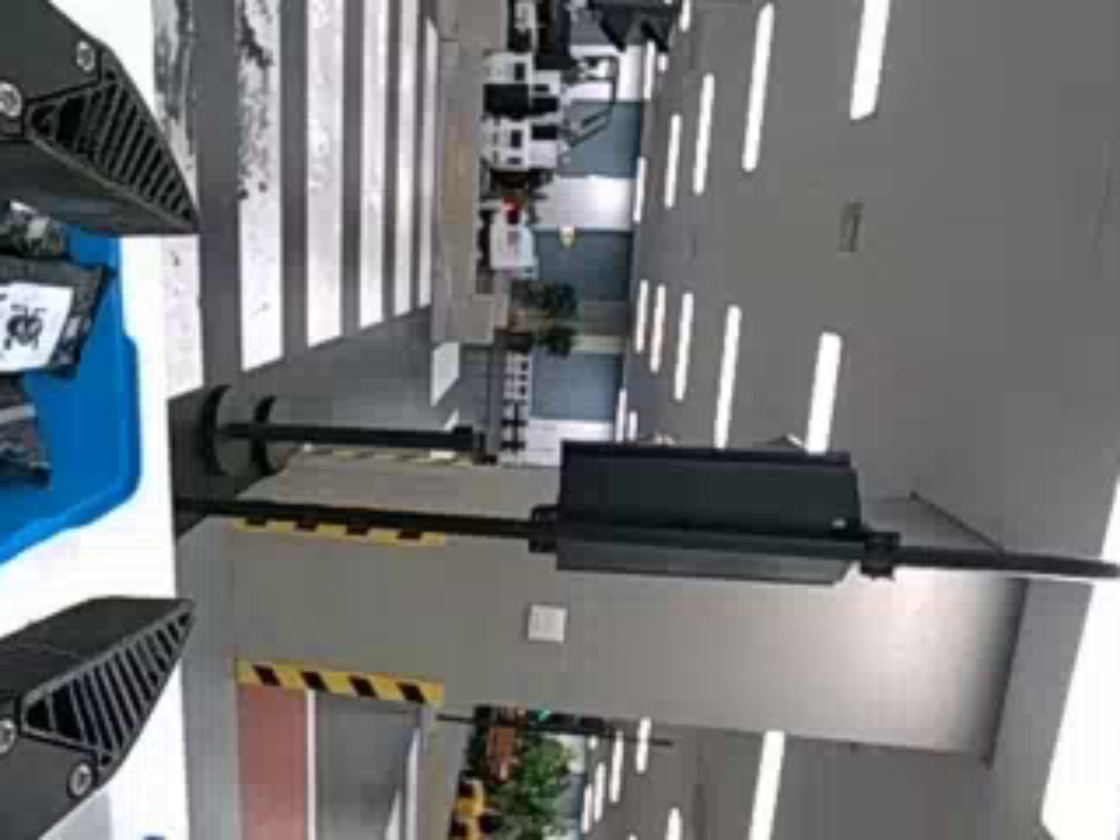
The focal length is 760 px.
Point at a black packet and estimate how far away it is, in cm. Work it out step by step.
Position in the image: (8, 316)
Endpoints: (12, 257), (12, 372)
Size in the image = 372 − 257 = 115 px
Actual size ≈ 7.3 cm
Depth = focal length × actual size ÷ size in the image = 760 × 7.3 ÷ 115 = 48.2 cm
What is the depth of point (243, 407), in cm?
282.1
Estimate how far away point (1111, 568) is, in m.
1.669
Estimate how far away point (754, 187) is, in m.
6.300
